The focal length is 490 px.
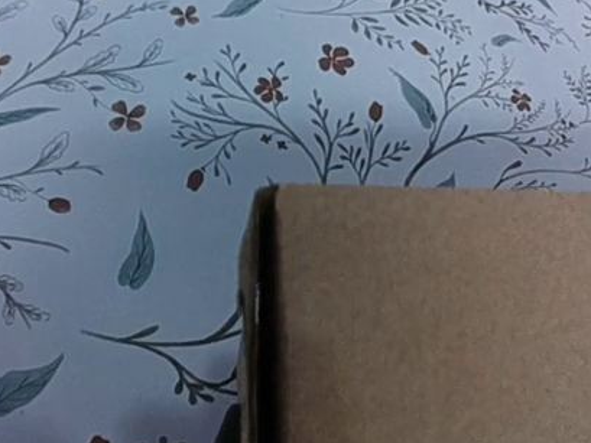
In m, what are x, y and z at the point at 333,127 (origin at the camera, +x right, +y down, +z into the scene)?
(0.015, -0.038, 0.197)

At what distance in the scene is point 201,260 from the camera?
0.167m

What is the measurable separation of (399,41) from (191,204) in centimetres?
12.9

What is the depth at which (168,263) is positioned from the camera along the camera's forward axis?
0.536ft

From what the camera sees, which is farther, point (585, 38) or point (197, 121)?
point (585, 38)

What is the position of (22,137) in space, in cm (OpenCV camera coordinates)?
(-10.0, -2.9, 16.0)

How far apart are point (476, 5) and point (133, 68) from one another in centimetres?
19.2

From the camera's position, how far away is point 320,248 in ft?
0.195

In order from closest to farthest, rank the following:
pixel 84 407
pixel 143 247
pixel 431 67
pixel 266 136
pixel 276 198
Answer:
pixel 276 198 < pixel 84 407 < pixel 143 247 < pixel 266 136 < pixel 431 67

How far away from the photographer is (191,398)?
15.3 cm

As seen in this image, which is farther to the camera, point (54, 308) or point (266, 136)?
point (266, 136)

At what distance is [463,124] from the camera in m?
0.217

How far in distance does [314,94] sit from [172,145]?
63 millimetres

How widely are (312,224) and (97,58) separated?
155 millimetres

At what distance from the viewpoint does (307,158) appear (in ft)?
0.622

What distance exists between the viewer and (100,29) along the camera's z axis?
181mm

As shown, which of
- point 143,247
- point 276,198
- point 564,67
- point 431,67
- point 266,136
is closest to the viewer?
point 276,198

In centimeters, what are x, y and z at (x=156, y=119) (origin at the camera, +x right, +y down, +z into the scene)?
(-5.2, -3.8, 17.7)

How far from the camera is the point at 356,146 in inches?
7.76

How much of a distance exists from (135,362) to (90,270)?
3.4cm

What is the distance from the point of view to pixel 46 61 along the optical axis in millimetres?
170

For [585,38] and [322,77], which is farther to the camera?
[585,38]
